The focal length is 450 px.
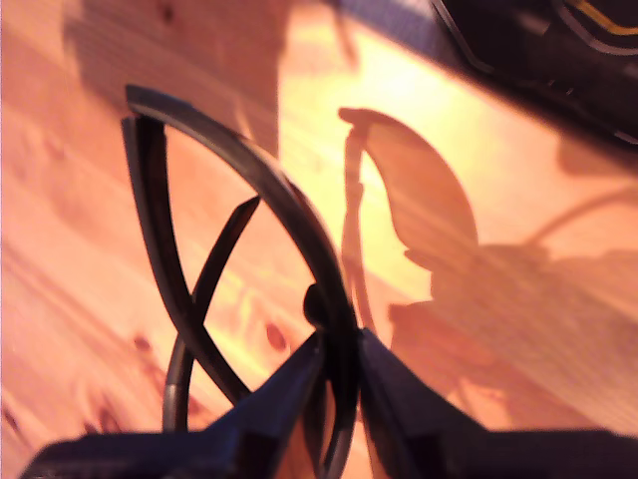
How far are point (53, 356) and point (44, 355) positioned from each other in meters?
0.01

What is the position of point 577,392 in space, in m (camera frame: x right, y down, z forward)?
(0.103, 0.060, 0.185)

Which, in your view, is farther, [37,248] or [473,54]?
[37,248]

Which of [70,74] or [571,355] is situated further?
[70,74]

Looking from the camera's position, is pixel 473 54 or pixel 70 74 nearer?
pixel 473 54

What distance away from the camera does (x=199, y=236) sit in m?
0.24

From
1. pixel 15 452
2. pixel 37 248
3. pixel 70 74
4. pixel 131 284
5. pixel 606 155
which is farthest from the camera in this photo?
pixel 15 452

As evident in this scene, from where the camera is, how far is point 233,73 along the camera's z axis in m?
0.21

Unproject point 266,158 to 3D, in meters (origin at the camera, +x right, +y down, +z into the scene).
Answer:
(-0.013, -0.020, 0.102)

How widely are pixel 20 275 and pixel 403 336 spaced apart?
27.7cm

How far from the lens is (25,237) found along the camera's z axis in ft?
1.01

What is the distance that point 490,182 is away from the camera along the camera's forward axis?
17.6 cm

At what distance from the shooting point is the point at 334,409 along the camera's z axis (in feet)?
0.39

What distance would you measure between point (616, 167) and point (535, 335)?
0.07 m

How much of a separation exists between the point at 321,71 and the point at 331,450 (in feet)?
0.48

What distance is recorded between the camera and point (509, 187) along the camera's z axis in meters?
0.17

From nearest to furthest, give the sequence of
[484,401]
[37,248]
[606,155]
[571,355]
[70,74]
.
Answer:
[606,155], [571,355], [484,401], [70,74], [37,248]

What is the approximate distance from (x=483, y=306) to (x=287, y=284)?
3.72 inches

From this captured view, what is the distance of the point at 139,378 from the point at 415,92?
248 millimetres

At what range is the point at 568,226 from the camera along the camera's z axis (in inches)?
6.67

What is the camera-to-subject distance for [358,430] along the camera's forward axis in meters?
0.24

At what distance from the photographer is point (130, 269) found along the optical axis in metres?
0.27

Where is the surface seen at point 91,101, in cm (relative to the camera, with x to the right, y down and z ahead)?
(-12.8, -7.9, 24.8)
